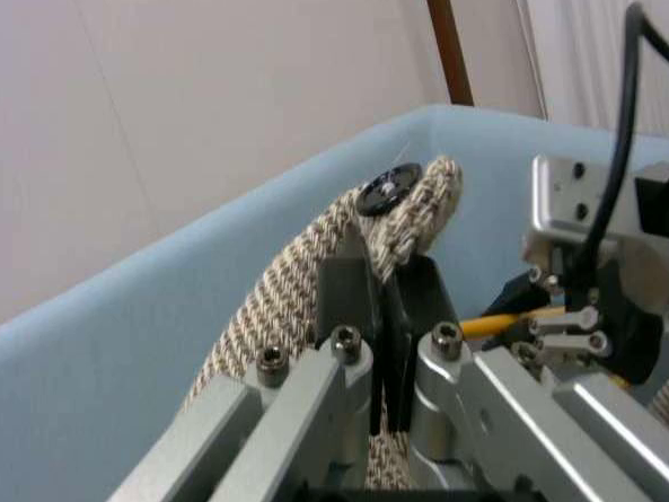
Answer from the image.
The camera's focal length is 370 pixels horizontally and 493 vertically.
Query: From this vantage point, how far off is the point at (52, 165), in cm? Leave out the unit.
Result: 63.5
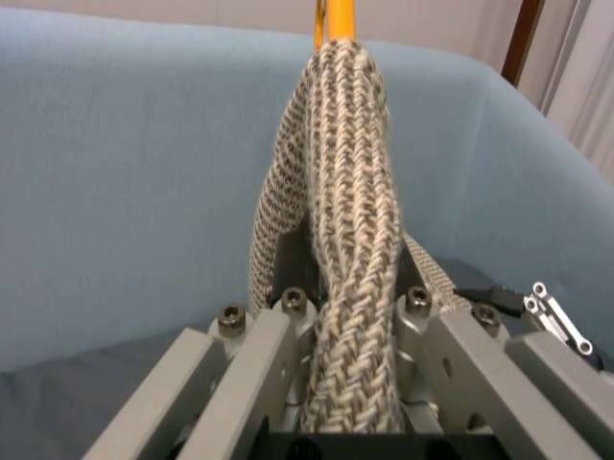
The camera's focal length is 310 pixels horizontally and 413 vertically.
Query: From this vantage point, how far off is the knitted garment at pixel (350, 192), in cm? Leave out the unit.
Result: 10.1
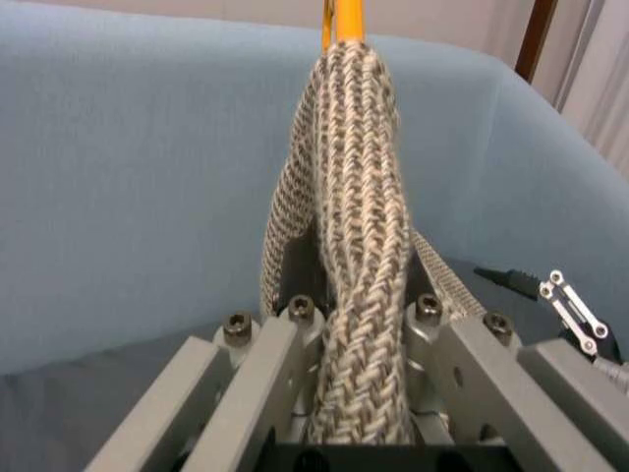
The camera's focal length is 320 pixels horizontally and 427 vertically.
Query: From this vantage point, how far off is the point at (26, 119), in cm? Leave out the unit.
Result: 38.8
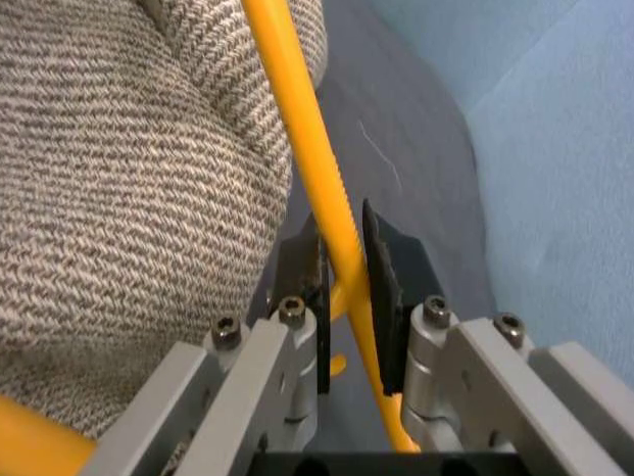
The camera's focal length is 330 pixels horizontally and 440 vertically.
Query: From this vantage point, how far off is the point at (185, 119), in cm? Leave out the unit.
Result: 14.7
